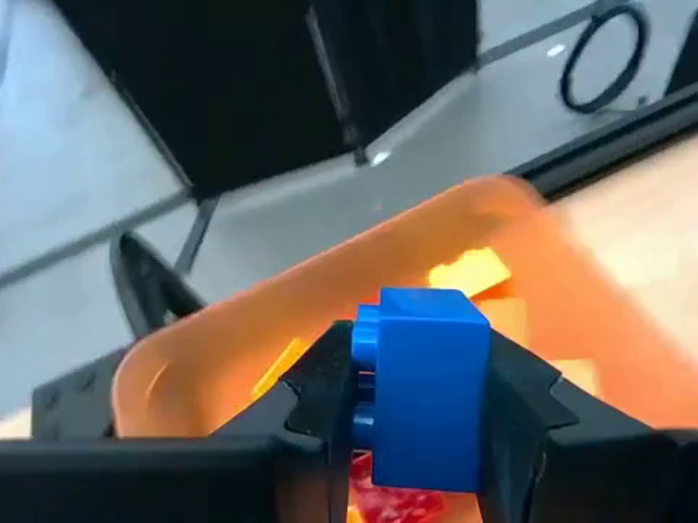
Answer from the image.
Query: Is the glossy blue studded brick seen at (423, 381) at less than 100 mm from the camera? Answer yes or no.
Result: yes
Query: From the camera, how far is point (153, 289), in millimetres?
Result: 254
Query: how about the translucent orange tray seen at (317, 314), is it farther than 400 mm from the camera
Answer yes or no.
Result: no
Query: Estimate how far from the lens point (370, 260) is. Measure in millimetres.
Result: 207
Query: distance camera point (79, 339)
Measure in millimetres.
Result: 1354
Query: From where the camera sits, does point (198, 54) lie nearer than point (508, 272)? Answer yes or no.
Result: no
Query: Camera-wise, point (380, 45) or point (483, 401), which is closer?
Result: point (483, 401)
